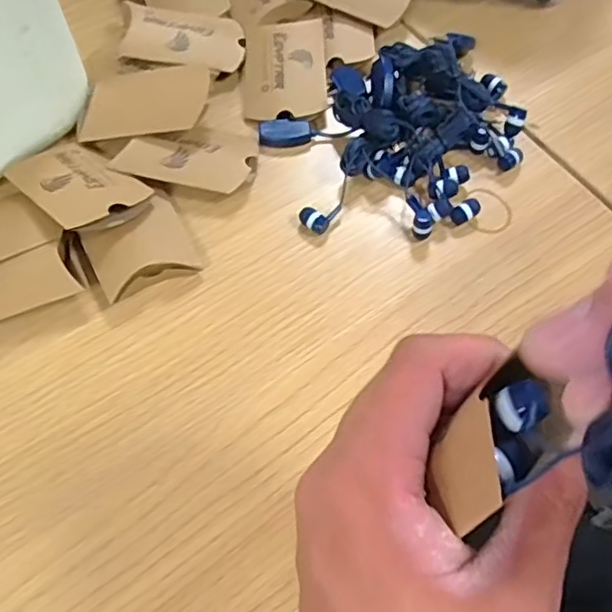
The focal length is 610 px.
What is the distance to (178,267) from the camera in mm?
365

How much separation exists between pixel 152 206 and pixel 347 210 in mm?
122

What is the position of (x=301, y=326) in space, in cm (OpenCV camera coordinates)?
(-0.2, 1.2, 35.1)

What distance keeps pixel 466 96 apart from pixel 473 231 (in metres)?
0.095

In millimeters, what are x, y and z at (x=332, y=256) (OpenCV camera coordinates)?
(16, -30, 373)

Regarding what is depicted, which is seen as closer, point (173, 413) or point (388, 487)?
point (388, 487)

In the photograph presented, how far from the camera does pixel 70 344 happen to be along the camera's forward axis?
1.164 feet

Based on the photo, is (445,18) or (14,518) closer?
(14,518)

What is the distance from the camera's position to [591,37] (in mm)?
457

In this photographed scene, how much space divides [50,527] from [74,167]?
215 millimetres

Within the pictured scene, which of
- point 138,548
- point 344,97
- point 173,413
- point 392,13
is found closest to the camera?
point 138,548

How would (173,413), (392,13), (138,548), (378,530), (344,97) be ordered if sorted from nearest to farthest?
1. (378,530)
2. (138,548)
3. (173,413)
4. (344,97)
5. (392,13)

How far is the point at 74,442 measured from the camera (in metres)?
0.326

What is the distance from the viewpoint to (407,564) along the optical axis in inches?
5.93

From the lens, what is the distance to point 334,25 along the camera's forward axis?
457 millimetres

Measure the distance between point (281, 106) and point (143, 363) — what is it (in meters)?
0.201

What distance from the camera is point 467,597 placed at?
0.146m

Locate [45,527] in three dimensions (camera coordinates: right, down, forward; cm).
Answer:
(-12.8, 11.0, 30.5)

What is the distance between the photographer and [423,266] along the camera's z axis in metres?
0.368

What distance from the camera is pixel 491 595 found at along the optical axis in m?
0.146

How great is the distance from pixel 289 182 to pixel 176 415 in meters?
0.170

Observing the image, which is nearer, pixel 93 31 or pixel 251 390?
pixel 251 390

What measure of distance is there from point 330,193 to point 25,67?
0.623ft
